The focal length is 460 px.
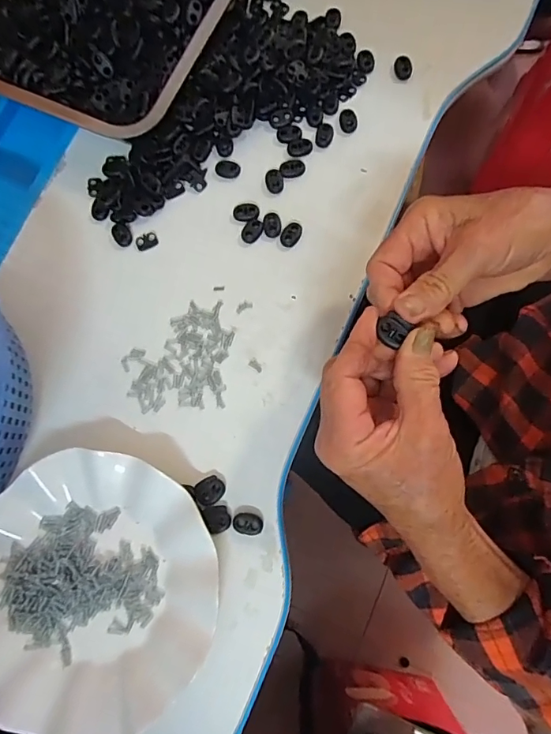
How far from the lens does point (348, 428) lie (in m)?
0.246

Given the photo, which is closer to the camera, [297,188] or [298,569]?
[297,188]

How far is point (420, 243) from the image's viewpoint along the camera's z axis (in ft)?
0.918

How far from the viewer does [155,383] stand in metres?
0.368

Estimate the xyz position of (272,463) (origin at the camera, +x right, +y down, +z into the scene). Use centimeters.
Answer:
(-0.2, 7.3, 35.1)

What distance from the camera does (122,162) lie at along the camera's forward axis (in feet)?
1.343

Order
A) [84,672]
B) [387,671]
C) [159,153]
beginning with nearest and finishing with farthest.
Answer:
1. [84,672]
2. [159,153]
3. [387,671]

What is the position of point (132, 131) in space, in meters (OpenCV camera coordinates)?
(-0.113, -0.187, 0.367)

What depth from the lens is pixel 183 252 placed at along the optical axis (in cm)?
39.1

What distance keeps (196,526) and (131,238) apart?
24.1 cm

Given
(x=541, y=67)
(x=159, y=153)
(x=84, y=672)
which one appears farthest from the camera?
(x=541, y=67)

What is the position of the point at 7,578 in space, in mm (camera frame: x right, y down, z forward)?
(-191, 151, 330)

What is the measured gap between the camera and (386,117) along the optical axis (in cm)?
40.9

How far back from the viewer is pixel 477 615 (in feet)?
0.884

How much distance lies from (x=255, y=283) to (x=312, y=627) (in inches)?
32.11

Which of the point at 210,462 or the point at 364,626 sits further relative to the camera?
the point at 364,626

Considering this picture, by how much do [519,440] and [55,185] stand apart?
0.454 metres

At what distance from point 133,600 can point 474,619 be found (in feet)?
0.744

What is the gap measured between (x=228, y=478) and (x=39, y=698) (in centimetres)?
19.0

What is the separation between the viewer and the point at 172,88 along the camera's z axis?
36.6 centimetres

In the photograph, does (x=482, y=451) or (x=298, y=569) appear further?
(x=298, y=569)

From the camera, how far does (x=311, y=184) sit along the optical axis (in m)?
0.394

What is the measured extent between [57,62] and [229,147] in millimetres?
154
